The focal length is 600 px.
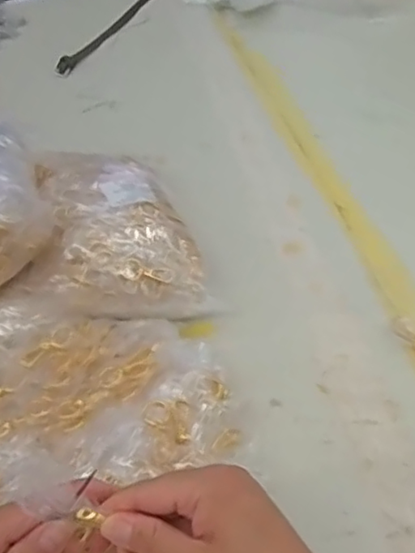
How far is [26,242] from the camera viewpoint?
57.1 centimetres

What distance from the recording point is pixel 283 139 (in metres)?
0.773

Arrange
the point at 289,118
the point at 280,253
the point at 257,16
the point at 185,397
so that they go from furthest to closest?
1. the point at 257,16
2. the point at 289,118
3. the point at 280,253
4. the point at 185,397

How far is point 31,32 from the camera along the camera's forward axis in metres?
1.067

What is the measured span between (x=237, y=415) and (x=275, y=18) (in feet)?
2.494

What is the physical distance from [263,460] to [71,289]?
9.02 inches

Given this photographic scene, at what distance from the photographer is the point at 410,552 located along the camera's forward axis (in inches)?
16.94

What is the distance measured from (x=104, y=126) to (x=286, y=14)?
0.415 meters

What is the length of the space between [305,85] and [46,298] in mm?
522

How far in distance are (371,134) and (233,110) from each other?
0.192 metres

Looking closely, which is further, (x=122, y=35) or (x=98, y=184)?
(x=122, y=35)

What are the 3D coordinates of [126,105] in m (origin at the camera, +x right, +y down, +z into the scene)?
(-0.117, -0.250, 0.891)

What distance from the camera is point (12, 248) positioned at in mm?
564

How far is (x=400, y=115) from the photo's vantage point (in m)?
0.822

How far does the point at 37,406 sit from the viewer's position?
1.665 feet

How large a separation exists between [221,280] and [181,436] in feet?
0.612

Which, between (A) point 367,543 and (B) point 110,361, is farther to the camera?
(B) point 110,361

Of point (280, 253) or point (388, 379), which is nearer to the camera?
point (388, 379)

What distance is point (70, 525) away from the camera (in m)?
0.363

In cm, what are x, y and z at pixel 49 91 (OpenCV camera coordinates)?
(-23.4, -27.8, 92.6)

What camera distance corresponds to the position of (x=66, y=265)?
55.9 cm

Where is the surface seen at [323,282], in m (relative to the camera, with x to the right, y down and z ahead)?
(0.122, 0.006, 0.617)

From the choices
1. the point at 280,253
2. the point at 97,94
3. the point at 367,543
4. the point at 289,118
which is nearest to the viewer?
the point at 367,543
